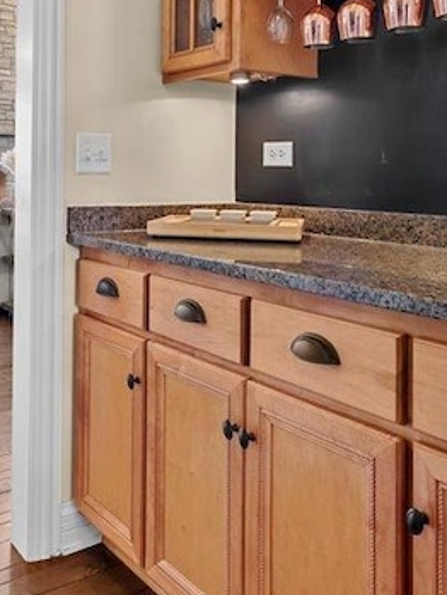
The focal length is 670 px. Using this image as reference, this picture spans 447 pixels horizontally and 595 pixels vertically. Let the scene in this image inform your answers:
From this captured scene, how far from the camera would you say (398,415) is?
3.68 feet

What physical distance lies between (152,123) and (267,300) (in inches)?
39.8

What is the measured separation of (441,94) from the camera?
183 cm

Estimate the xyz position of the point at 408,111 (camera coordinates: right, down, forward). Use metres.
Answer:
(0.49, -0.51, 1.91)

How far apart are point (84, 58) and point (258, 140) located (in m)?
0.68

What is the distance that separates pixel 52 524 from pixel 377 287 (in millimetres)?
1357

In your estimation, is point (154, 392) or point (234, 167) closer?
point (154, 392)

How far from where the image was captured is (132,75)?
2.04 meters

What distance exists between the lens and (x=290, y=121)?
221 centimetres

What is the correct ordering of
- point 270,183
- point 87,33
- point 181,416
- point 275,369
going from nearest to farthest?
point 275,369 → point 181,416 → point 87,33 → point 270,183

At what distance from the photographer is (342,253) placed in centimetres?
164

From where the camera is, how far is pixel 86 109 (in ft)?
6.37

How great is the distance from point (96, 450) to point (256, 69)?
1.19 metres

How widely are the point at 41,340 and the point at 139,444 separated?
0.45 metres

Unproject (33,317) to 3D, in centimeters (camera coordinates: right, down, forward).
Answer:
(-56, 6, 192)

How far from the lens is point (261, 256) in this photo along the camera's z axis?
1517 millimetres

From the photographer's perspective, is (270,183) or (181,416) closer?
(181,416)

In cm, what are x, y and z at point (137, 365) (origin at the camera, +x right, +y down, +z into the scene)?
(-23, 17, 172)

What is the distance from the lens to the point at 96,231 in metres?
1.98

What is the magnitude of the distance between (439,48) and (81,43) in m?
0.98

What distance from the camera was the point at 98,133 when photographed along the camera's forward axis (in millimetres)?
1977

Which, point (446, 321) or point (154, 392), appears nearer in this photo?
point (446, 321)

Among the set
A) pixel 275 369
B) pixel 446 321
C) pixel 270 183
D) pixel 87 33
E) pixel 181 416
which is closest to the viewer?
pixel 446 321
